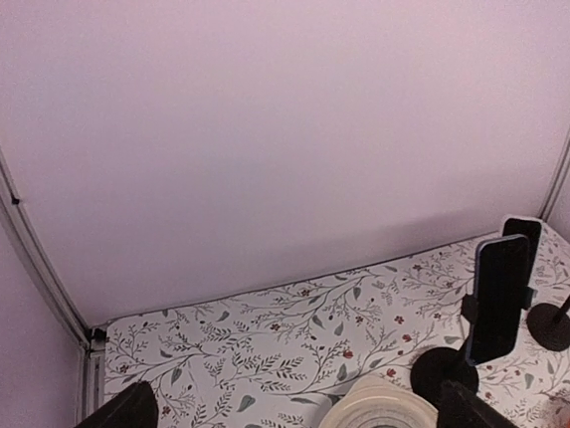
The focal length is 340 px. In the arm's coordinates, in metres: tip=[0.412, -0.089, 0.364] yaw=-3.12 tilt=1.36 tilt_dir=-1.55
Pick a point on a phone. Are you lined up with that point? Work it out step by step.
Phone: at (501, 271)
Where the gripper would land if lowered straight down: below the image
Error right in the image: about 0.212 m
Error up in the image: about 0.174 m
Image right, in the arm's axes = (cos(yaw), sin(yaw)) = (cos(-3.12), sin(-3.12)) = (-1.000, -0.022)
Image up, in the arm's axes = (-sin(yaw), cos(yaw)) = (0.022, -1.000)
Move = error right * image right + error up * image up = 0.212 * (-1.000, -0.022) + 0.174 * (0.022, -1.000) = (-0.208, -0.179) m
New position = tip + move = (0.412, -0.089) + (-0.208, -0.179) = (0.204, -0.268) m
Distance to move = sqrt((-0.208)^2 + (-0.179)^2) = 0.274 m
Lined up (within 0.02 m)? 0.274 >= 0.02, so no
